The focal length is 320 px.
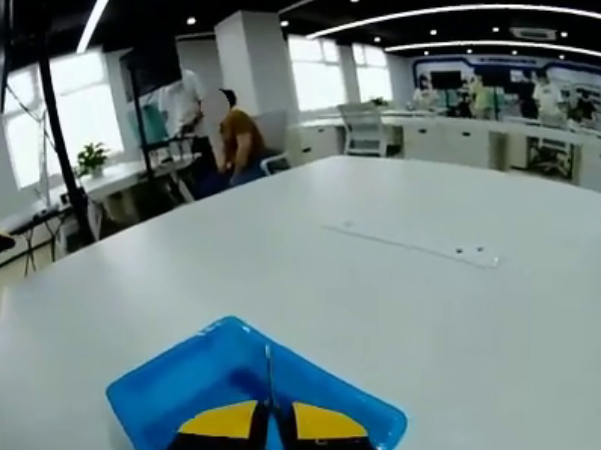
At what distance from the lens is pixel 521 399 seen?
174 millimetres

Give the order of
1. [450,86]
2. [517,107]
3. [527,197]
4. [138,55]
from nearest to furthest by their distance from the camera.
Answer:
[527,197] → [138,55] → [517,107] → [450,86]

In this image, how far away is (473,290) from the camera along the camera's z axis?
317 mm

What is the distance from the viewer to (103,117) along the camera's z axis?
3481 millimetres

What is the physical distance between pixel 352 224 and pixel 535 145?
4681mm

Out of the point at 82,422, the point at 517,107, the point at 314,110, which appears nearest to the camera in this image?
the point at 82,422

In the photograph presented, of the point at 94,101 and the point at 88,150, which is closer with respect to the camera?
the point at 88,150

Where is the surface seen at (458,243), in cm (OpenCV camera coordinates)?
(23.0, 2.4, 42.4)

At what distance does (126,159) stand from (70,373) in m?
4.282

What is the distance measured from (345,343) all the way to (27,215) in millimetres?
827

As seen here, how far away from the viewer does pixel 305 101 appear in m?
5.299

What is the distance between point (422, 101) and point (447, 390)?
5667 mm

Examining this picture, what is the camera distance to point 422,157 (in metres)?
2.523

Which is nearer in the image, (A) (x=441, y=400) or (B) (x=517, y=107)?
(A) (x=441, y=400)

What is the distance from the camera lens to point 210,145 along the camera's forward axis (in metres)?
2.535

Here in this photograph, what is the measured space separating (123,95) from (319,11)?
3.138 metres

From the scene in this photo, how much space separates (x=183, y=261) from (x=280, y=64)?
405.7 cm

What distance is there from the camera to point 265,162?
2.186m

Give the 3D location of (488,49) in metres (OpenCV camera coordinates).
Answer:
(3.879, -3.616, 4.923)

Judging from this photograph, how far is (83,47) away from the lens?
9.522 feet

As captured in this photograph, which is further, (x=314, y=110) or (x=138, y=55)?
(x=314, y=110)

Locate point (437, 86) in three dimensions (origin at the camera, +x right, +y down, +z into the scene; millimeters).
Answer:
(2355, -2369, 4721)

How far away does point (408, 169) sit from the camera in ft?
2.885
